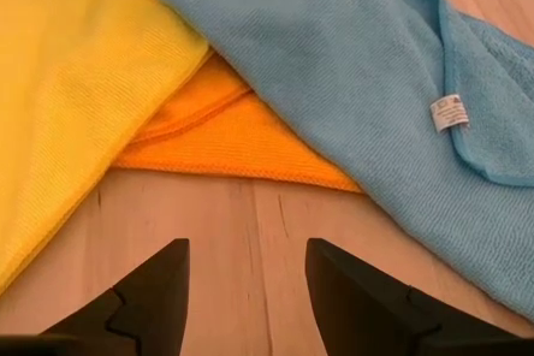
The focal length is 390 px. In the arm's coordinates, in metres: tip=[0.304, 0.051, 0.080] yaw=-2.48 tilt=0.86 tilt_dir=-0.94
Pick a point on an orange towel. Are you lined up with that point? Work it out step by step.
Orange towel: pixel (220, 130)
Spot straight below the gripper: (236, 315)
Offset right in the image ≈ -0.007 m
Offset up in the image ≈ 0.105 m
Image right, in the arm's axes = (cos(yaw), sin(yaw)) = (cos(-2.48), sin(-2.48)) = (-0.789, -0.614)
Image up, in the arm's axes = (-sin(yaw), cos(yaw)) = (0.614, -0.789)
Move = offset right × image right + offset up × image up = -0.007 × (-0.789, -0.614) + 0.105 × (0.614, -0.789) = (0.070, -0.079) m
Target = tip + move = (0.304, 0.051) + (0.070, -0.079) = (0.374, -0.028) m
Length of the move = √(0.070² + (-0.079)²) = 0.106 m
Lined up (within 0.02 m)? 0.106 ≥ 0.02, so no
